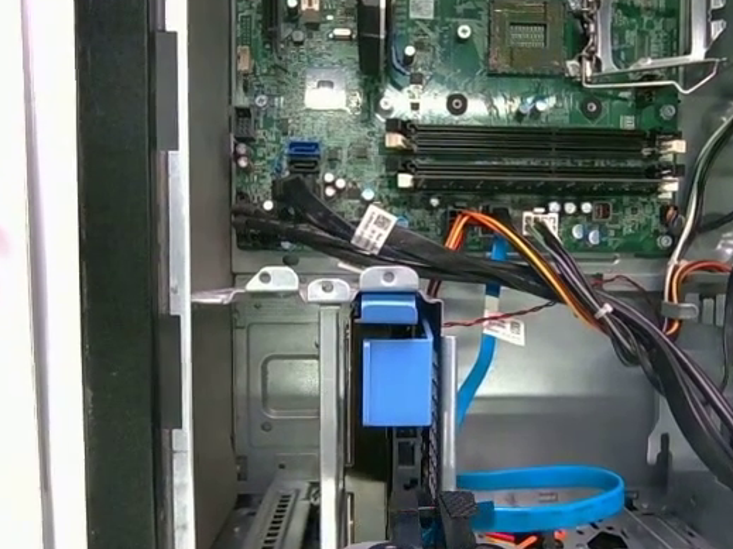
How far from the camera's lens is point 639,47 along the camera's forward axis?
305mm

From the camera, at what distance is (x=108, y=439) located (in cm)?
14.9

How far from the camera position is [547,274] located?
0.253 m

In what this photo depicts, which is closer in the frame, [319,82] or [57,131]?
[57,131]

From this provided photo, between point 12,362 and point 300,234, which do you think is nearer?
point 300,234

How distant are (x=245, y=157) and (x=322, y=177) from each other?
4.1cm

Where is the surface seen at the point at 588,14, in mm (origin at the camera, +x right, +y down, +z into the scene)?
(121, -141, 304)

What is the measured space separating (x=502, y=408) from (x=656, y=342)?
0.110 metres

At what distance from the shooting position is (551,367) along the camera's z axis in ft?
1.068

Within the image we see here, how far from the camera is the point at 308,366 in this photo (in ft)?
1.049

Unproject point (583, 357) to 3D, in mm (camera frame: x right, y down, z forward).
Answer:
(129, 50, 325)

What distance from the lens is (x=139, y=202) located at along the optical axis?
0.489 feet

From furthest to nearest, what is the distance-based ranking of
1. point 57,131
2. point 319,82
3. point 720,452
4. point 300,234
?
point 319,82
point 300,234
point 720,452
point 57,131

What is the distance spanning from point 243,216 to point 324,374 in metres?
0.141

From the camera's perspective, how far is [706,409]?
0.744ft

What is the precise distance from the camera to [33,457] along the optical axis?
1.066ft

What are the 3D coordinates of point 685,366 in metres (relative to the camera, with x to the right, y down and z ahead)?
(0.138, 0.040, 0.234)

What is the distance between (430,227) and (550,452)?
15.3 cm

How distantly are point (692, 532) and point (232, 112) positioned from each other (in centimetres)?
33.0

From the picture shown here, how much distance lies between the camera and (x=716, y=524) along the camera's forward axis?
10.58 inches

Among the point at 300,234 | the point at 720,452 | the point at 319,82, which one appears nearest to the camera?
the point at 720,452

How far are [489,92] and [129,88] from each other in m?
0.209

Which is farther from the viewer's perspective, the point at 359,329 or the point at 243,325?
the point at 243,325
